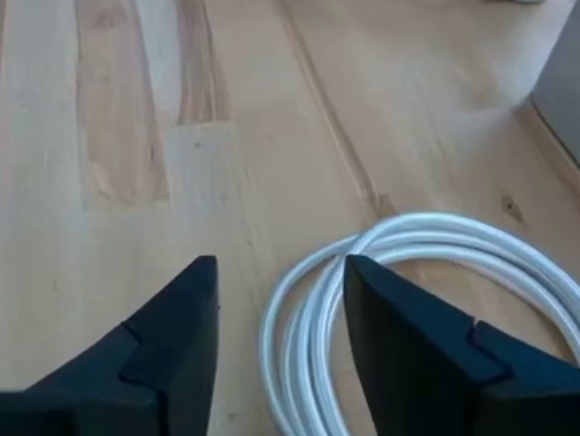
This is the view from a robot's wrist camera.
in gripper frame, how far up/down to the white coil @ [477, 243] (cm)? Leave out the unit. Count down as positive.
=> 5.3
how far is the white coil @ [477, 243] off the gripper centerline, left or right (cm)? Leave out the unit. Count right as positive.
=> 10.1
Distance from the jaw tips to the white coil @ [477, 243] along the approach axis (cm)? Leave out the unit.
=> 13.0
